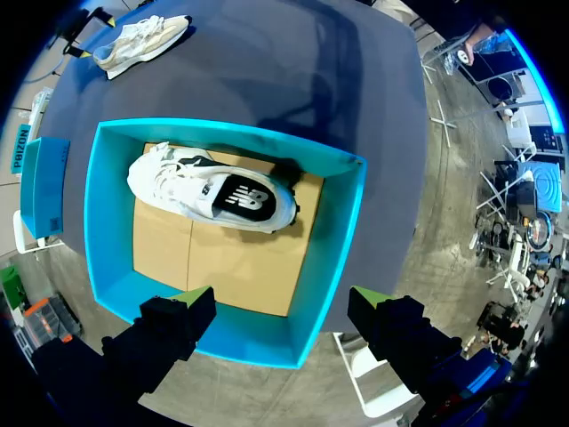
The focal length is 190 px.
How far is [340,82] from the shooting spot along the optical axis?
0.29m

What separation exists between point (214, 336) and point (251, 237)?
0.18 m

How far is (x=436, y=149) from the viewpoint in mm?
1130

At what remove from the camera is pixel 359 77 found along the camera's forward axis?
0.967ft

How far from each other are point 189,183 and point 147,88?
322 millimetres

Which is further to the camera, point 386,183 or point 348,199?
point 386,183

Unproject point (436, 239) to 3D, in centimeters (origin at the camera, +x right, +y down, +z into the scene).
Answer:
(136.0, 19.5, 124.4)

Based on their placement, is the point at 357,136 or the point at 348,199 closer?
the point at 348,199

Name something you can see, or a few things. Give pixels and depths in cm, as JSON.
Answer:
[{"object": "blue shoebox", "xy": [333, 231], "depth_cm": 23.0}]

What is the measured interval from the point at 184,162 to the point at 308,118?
22.2 centimetres

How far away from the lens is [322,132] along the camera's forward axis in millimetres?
308

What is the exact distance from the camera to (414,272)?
126.7cm

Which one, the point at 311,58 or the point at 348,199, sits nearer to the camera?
the point at 348,199

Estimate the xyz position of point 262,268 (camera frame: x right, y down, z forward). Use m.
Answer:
(-0.037, 0.091, 0.330)

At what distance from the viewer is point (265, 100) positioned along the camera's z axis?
29.3 cm

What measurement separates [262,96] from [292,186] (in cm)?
17.8

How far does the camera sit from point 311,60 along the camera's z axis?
28.4cm

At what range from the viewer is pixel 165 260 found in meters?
0.32
